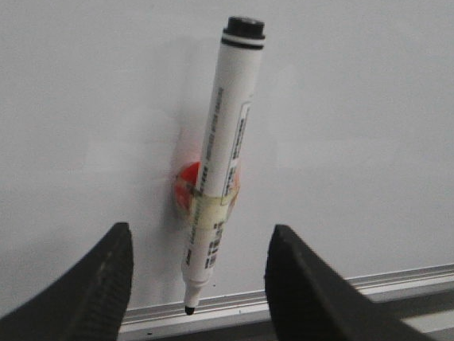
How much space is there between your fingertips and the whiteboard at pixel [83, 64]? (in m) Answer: 0.085 metres
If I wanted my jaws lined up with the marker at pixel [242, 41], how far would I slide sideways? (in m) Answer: 0.014 metres to the right
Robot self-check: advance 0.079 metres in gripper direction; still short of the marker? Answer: nope
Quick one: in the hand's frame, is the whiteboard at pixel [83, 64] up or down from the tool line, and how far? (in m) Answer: 0.046 metres up
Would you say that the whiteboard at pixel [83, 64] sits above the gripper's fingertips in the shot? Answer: yep
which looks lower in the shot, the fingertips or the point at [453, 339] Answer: the point at [453, 339]
